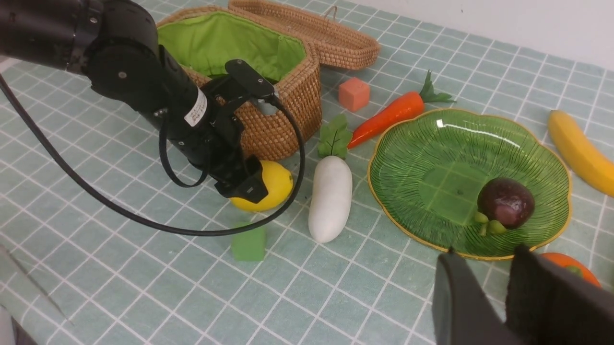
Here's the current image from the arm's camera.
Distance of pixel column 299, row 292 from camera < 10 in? nope
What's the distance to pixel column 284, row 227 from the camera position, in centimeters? 56.7 cm
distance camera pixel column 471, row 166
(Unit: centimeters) 62.1 cm
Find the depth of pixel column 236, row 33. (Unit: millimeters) 699 mm
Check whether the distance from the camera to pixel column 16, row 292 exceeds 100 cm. nope
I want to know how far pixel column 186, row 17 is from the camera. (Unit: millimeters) 662 mm
